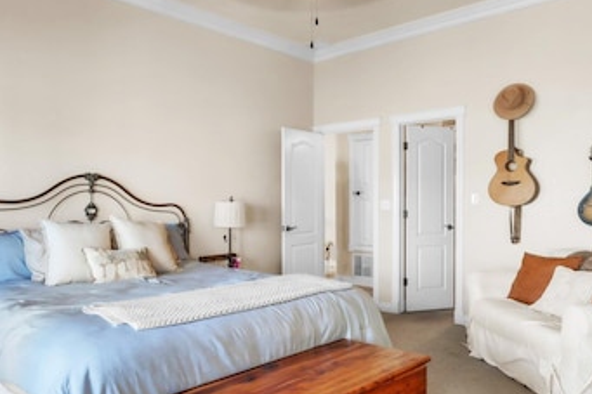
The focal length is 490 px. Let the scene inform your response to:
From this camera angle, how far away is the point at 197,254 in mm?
4705

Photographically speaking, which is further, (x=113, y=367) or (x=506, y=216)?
(x=506, y=216)

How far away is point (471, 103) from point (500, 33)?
2.12 feet

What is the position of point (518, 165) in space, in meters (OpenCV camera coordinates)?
(1.92, -0.27, 4.45)

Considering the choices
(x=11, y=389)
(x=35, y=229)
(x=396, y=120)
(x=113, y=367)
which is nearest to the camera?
(x=113, y=367)

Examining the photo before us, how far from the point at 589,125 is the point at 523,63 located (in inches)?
30.7

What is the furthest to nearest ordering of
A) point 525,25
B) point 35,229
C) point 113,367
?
1. point 525,25
2. point 35,229
3. point 113,367

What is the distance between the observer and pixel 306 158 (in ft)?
18.4

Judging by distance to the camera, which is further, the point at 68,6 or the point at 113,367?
the point at 68,6

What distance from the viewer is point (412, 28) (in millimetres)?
5076

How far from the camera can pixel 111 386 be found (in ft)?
5.91

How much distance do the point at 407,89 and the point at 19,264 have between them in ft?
12.9

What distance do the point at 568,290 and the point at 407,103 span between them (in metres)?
2.47

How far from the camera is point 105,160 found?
398 centimetres

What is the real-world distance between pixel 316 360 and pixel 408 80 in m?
3.58

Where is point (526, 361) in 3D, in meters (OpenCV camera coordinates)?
(1.47, 1.06, 3.27)

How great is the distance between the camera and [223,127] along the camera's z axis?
16.2 ft

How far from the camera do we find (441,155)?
565cm

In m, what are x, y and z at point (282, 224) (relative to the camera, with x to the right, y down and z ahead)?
(-0.17, 0.31, 5.44)

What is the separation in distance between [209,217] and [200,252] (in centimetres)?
35

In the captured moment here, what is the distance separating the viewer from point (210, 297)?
255cm

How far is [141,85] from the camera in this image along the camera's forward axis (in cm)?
422
